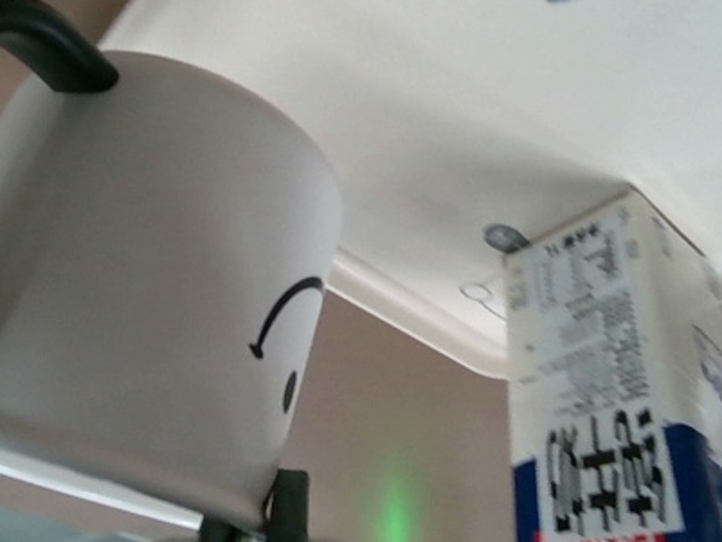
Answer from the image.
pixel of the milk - x=641, y=442
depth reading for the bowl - no bowl in this image
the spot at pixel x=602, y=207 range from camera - 32.4 cm
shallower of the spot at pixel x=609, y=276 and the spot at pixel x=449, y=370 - the spot at pixel x=609, y=276
